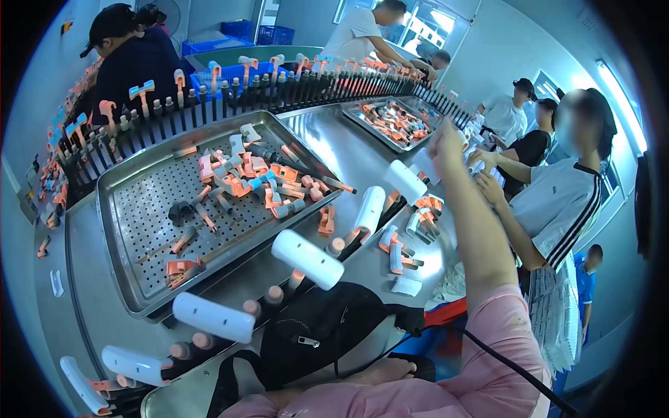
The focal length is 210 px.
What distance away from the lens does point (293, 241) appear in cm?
21.3

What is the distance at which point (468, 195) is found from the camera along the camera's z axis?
0.29m

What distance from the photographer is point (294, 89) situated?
0.77m

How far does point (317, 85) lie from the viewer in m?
0.84

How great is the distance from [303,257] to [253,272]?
303 millimetres

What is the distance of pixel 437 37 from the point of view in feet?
8.92

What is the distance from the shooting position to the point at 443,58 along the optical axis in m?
1.60

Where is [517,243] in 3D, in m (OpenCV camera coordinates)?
(0.630, 0.125, 0.481)

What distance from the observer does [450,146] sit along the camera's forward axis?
336 millimetres

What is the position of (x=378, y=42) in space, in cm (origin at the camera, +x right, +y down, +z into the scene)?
(33.6, -103.2, 103.2)

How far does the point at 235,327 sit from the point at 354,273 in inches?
15.96

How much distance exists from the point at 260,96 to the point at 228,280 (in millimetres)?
664

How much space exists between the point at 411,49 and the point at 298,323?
192.03 inches

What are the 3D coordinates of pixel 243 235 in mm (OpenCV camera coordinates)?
(-175, 64, 432)

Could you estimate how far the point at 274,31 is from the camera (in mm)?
2990

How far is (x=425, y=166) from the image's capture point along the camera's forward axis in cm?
42.0
